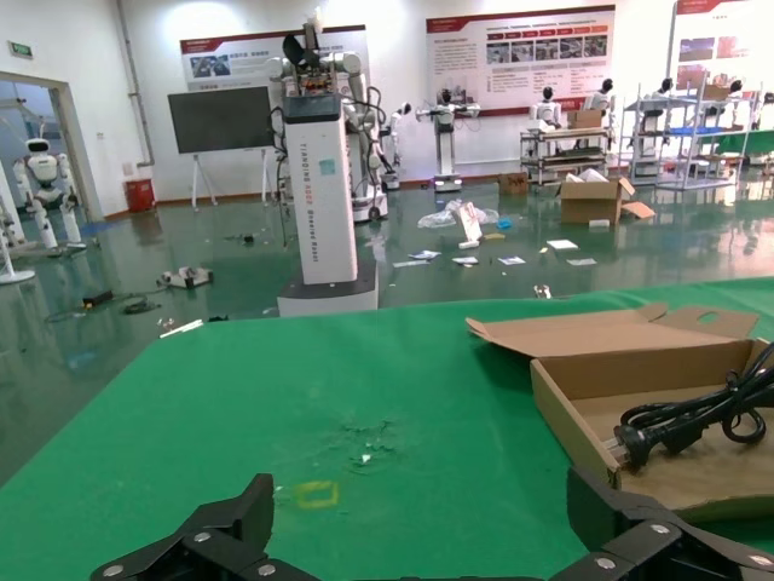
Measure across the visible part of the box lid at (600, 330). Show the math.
True size: about 31.6 cm
Endpoints: (485, 339), (758, 319)
Apparent size = sqrt((758 - 485)^2 + (339 - 319)^2) = 274 px
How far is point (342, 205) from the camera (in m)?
2.353
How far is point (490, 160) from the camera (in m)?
6.356
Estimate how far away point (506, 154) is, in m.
6.317
